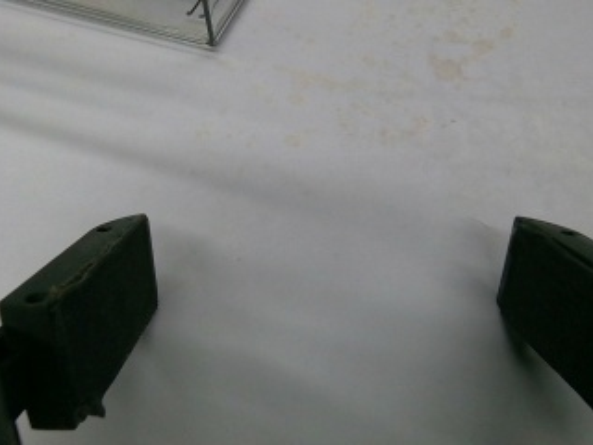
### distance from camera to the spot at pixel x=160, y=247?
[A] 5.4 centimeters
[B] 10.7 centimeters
B

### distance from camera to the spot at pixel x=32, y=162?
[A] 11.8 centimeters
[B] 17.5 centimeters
A

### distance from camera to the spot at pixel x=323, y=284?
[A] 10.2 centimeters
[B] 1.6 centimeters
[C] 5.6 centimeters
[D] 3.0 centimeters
A

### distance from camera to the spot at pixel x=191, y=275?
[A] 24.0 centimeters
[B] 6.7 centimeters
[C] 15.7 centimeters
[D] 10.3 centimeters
D

